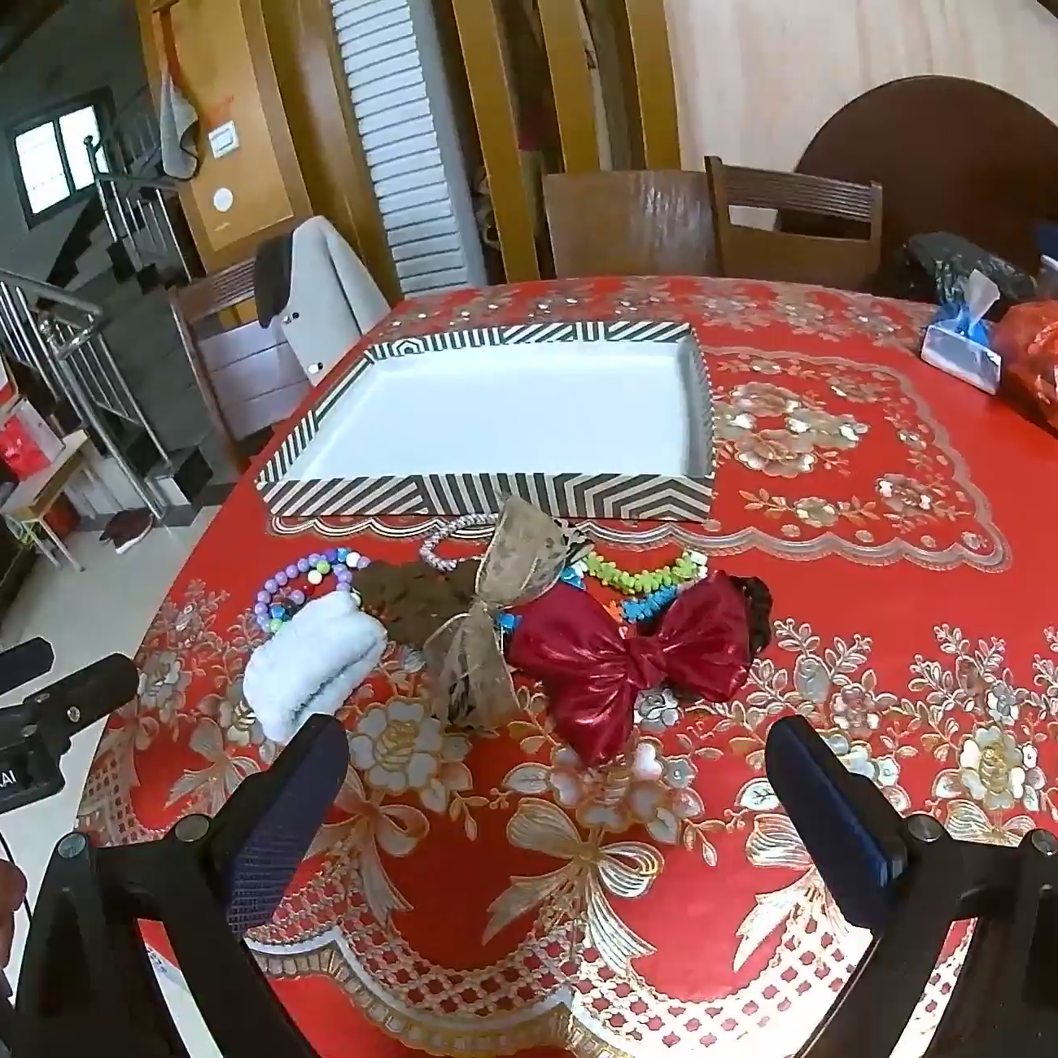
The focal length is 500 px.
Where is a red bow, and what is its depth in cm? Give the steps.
Location: (565, 640)
Edges: (546, 690), (740, 591)
Span in pixels = √((740 − 546)² + (690 − 591)²) = 218 px
Physical span ≈ 10.2 cm
Depth = focal length × physical span ÷ span in pixels = 500 × 10.2 ÷ 218 = 23.4 cm
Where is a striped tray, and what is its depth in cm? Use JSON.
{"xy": [293, 483], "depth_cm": 32.2}
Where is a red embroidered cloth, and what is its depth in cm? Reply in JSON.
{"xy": [487, 894], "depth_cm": 18.1}
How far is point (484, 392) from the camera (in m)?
0.426
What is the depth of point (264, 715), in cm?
21.1
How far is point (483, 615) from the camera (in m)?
0.229
